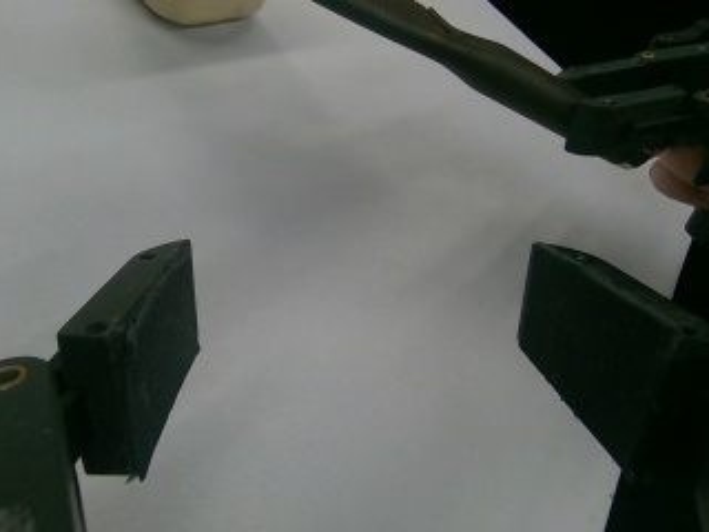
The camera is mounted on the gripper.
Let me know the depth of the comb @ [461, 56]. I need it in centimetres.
About 18.2 centimetres
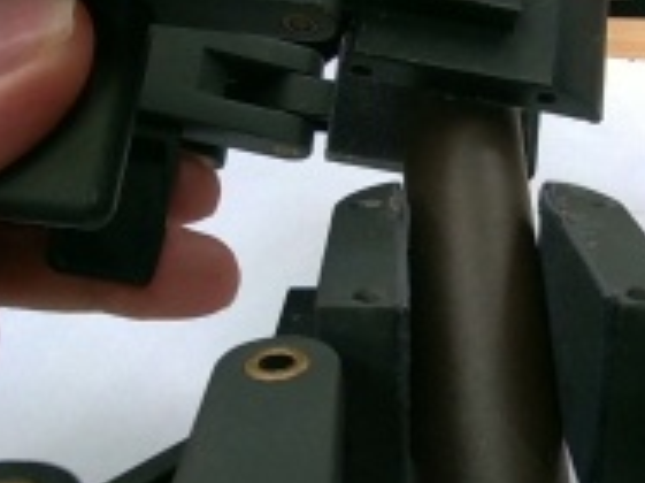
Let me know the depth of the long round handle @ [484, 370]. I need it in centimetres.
About 8.4 centimetres
